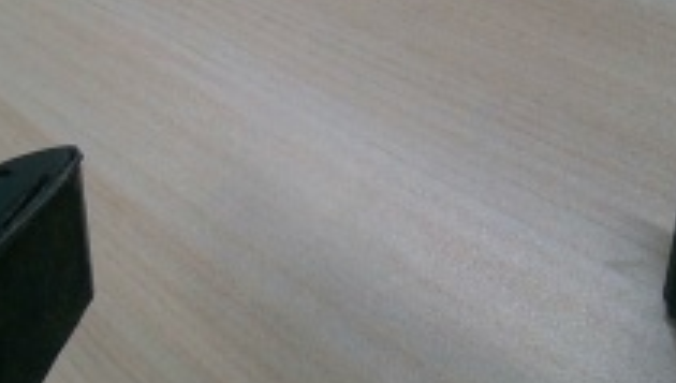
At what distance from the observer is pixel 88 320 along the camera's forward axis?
0.417 ft

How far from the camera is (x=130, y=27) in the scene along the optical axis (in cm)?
16.0

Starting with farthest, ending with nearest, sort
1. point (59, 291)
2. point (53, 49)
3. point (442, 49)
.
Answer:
point (53, 49) > point (442, 49) > point (59, 291)

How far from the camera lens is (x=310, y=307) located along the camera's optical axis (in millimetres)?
118

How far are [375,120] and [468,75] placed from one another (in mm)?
19

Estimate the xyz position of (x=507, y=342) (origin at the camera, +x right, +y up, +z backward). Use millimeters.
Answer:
(25, -22, -108)

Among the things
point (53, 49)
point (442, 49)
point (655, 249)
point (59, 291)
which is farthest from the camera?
point (53, 49)

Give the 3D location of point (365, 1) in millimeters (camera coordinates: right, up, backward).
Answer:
(6, 40, -145)

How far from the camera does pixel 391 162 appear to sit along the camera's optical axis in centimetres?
12.7

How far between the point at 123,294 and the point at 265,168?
34mm

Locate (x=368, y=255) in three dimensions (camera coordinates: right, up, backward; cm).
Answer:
(0.5, -1.1, -12.0)

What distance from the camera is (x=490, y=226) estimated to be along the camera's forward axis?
0.383 feet

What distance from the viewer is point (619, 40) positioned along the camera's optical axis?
0.414 feet

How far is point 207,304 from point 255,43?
0.057m

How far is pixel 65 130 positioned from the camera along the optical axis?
0.150 metres

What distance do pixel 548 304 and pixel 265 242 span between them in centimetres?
4.8

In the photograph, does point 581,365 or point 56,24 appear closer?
point 581,365

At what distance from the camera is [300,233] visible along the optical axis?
0.125m

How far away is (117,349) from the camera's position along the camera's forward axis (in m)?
0.123

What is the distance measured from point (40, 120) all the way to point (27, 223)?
0.287 feet

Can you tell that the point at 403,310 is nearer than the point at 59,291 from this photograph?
No
